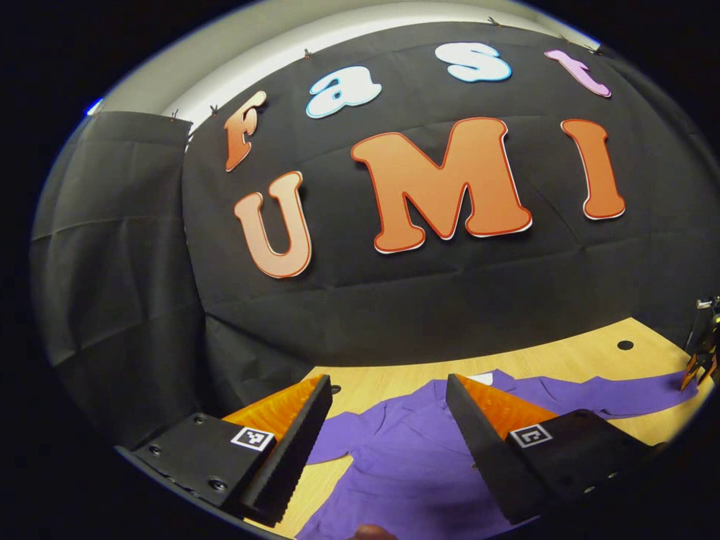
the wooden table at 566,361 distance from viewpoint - 43.0 cm
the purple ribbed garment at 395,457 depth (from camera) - 33.6 cm
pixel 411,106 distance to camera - 48.5 cm
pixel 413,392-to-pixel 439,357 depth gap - 11.4 cm
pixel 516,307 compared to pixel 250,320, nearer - Pixel 516,307
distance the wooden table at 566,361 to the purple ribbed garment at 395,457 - 53.3 cm
